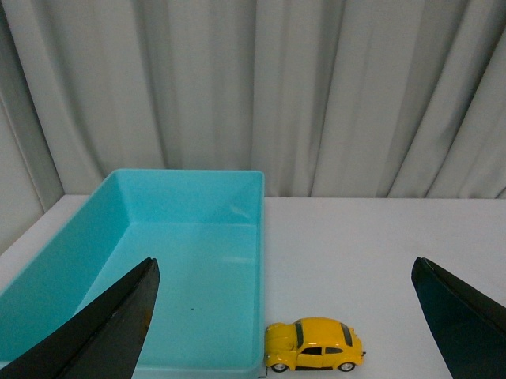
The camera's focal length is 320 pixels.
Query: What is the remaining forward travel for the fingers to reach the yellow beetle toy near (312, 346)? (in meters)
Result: 0.116 meters.
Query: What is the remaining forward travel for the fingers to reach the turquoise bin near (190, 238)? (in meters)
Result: 0.340 meters.
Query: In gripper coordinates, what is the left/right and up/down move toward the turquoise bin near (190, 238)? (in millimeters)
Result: 112 millimeters to the left, 255 millimeters down.
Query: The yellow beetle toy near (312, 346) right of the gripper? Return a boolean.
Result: True
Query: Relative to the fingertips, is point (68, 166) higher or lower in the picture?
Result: Higher.
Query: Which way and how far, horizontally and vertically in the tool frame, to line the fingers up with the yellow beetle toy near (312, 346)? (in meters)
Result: 0.051 meters to the right, 0.216 meters down.
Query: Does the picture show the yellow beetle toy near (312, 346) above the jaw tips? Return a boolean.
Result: False.
